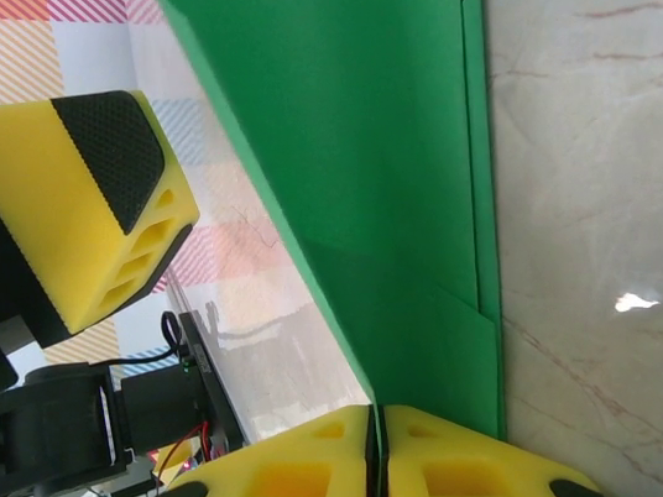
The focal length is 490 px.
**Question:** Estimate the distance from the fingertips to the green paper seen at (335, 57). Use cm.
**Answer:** The green paper seen at (335, 57) sits 6.7cm from the gripper's fingertips.

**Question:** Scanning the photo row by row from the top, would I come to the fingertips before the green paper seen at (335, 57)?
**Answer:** No.

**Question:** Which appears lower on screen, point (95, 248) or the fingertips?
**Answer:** The fingertips are lower in the image.

